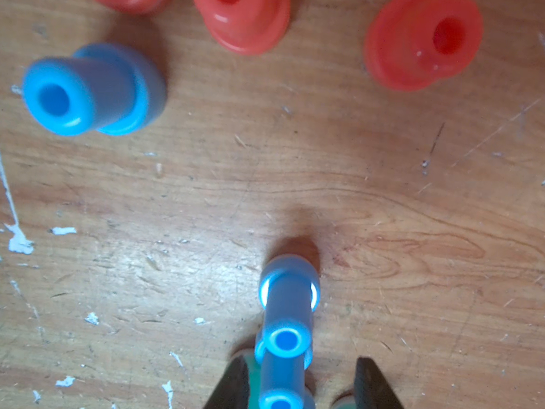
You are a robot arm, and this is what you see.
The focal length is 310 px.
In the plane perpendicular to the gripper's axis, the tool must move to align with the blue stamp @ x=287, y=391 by 0.3 in to the left and 0.9 in down.
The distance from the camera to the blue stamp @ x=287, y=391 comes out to 4.6 in.
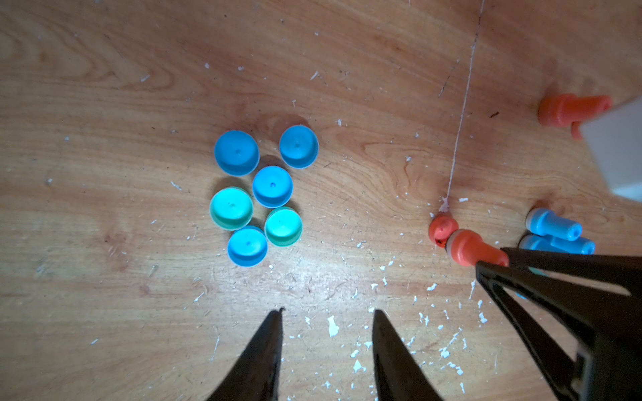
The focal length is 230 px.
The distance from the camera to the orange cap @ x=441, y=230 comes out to 7.7 in.
